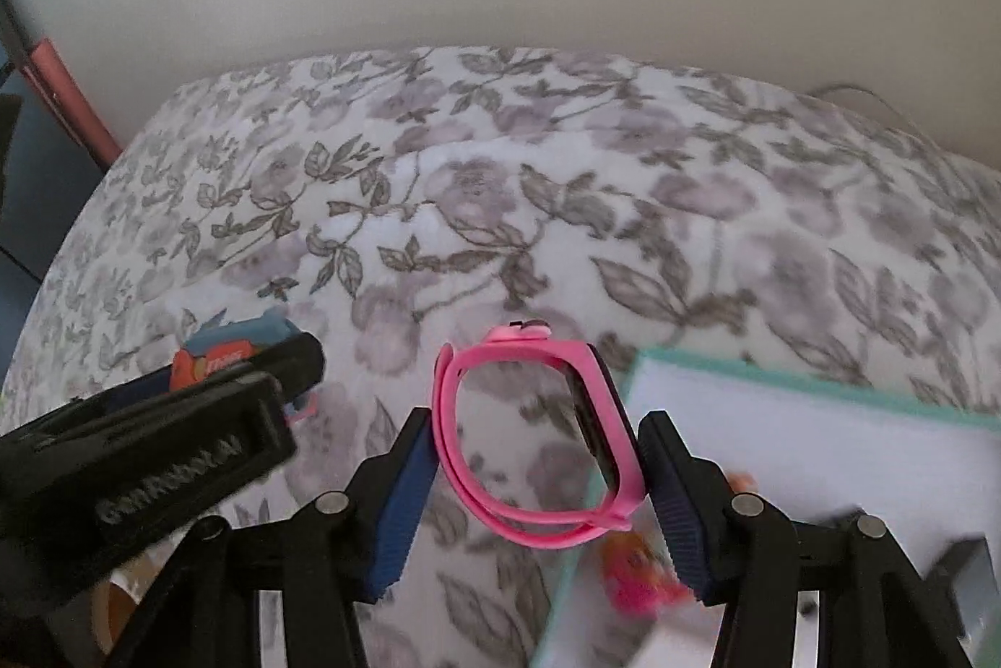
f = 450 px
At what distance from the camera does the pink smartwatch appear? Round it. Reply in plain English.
11 centimetres.
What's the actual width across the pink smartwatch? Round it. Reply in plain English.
Something like 5 centimetres.
